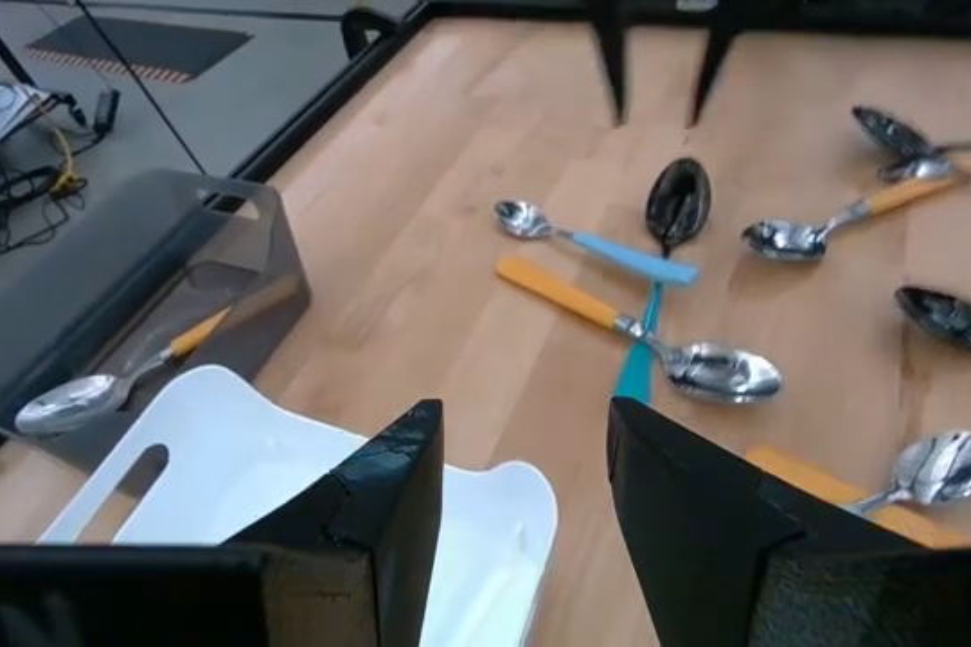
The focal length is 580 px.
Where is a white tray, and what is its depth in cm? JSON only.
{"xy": [252, 452], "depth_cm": 31.5}
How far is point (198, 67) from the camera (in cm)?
270.1
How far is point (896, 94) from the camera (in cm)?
46.6
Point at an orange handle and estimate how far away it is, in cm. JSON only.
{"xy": [520, 270], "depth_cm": 39.4}
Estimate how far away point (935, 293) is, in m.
0.312
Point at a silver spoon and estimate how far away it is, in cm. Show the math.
Location: (948, 466)
Endpoints: (909, 446), (928, 504)
Apparent size = sqrt((928 - 909)**2 + (504 - 446)**2) = 61 px
Physical size ~ 2.6 cm
Depth = focal length * physical size / apparent size = 580 * 2.6 / 61 = 24.7 cm
